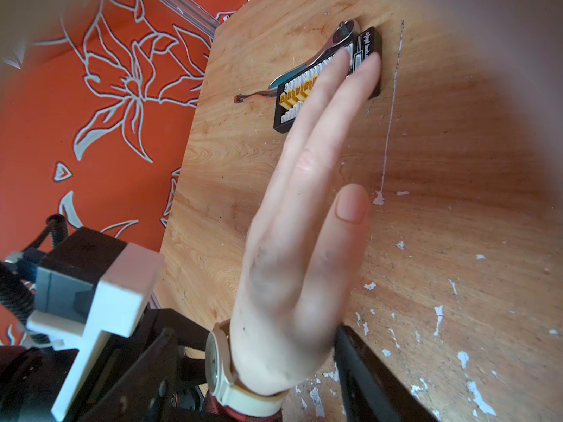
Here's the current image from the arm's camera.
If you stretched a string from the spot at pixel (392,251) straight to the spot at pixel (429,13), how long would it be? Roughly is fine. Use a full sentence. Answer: A straight line from the spot at pixel (392,251) to the spot at pixel (429,13) would be 21 cm long.
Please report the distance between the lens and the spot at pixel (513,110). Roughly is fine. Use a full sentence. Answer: The picture puts the spot at pixel (513,110) at a depth of 18 cm.
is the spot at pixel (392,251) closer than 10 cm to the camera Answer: No
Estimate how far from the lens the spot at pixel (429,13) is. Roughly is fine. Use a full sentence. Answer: The spot at pixel (429,13) is at a depth of 23 cm.
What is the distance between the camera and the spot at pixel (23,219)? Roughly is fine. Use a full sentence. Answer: The depth at the spot at pixel (23,219) is 47 cm.
